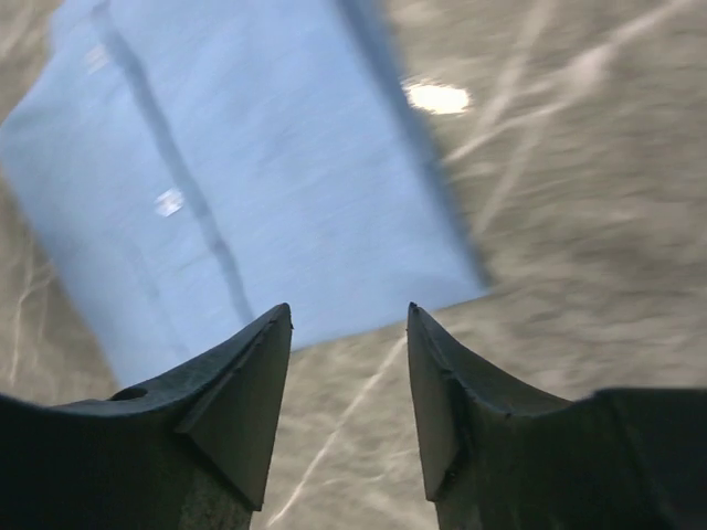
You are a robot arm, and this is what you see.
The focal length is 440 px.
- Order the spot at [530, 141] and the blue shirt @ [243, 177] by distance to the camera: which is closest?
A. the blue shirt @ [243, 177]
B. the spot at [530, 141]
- B. the spot at [530, 141]
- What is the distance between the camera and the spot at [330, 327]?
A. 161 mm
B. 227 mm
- B. 227 mm
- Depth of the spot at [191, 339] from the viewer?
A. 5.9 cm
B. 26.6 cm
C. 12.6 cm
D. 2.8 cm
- B. 26.6 cm
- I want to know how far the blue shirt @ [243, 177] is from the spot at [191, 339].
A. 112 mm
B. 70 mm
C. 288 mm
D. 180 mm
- A. 112 mm
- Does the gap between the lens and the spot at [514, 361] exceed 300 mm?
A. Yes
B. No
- B. No
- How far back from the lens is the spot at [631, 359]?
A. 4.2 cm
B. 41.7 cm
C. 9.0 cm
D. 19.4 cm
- D. 19.4 cm
